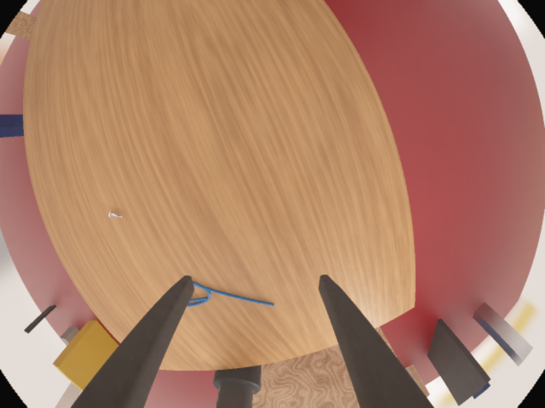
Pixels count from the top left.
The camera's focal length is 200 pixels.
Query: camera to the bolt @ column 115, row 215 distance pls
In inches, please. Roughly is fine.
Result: 7 in
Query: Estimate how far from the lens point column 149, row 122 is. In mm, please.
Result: 164 mm
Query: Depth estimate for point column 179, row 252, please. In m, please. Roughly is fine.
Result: 0.20 m
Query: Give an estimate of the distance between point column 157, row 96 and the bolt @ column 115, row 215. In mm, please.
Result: 143 mm
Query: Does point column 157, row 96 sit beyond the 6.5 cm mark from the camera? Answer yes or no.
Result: Yes
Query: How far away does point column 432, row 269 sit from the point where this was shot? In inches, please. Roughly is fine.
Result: 40 in
